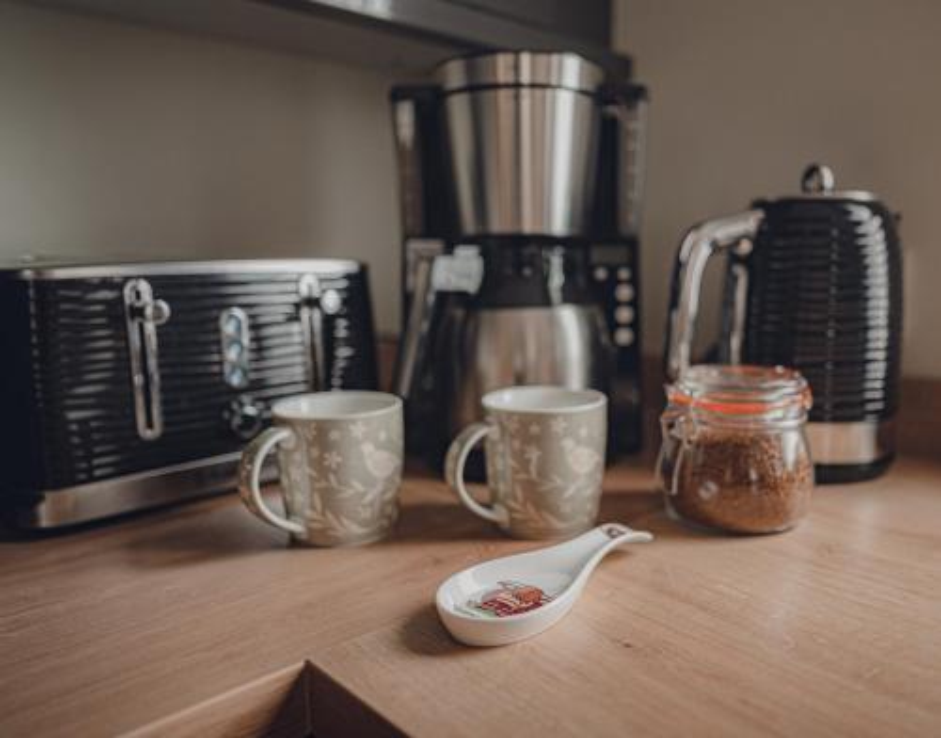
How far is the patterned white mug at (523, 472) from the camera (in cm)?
59.9
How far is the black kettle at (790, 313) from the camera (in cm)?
72.4
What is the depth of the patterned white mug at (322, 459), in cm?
58.8
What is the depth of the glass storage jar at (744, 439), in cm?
61.3
